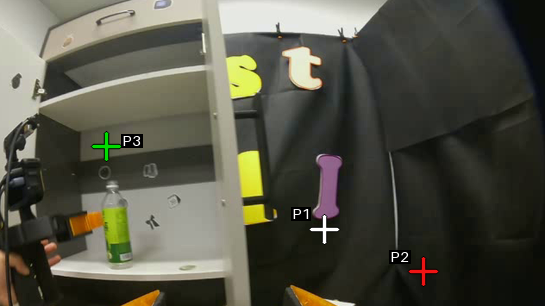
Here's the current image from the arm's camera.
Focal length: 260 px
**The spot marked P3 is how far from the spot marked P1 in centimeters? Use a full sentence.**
Between the spot marked P1 and the spot marked P3, the distance is 89.9 cm.

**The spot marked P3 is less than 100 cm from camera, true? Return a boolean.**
true

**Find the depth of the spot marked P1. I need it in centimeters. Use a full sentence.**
The range from the camera to the spot marked P1 is 101.8 cm.

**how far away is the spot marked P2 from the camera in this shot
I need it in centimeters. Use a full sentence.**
Looking through the camera, the spot marked P2 is about 84.3 cm away.

